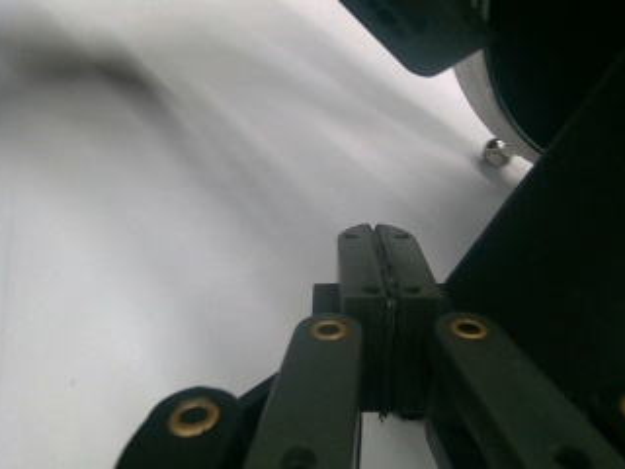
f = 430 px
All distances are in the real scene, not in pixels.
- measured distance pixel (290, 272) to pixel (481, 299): 6.8 cm
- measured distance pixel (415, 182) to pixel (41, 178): 13.4 cm
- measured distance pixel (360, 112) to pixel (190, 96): 7.3 cm
